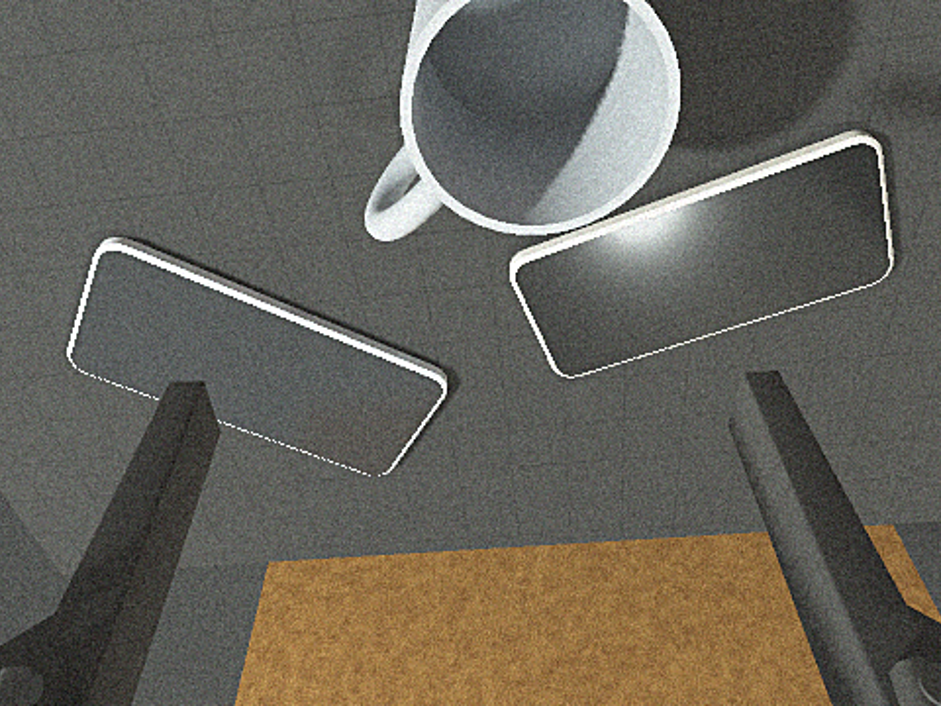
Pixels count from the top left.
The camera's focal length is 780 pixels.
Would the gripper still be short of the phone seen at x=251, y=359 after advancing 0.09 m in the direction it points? Yep
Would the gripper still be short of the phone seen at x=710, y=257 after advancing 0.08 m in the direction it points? Yep
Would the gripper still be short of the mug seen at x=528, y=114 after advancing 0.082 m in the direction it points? Yep
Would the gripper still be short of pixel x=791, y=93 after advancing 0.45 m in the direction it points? Nope
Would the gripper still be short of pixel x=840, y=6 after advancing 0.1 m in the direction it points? Yep
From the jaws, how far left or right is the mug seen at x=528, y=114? From here, 23 mm to the right.
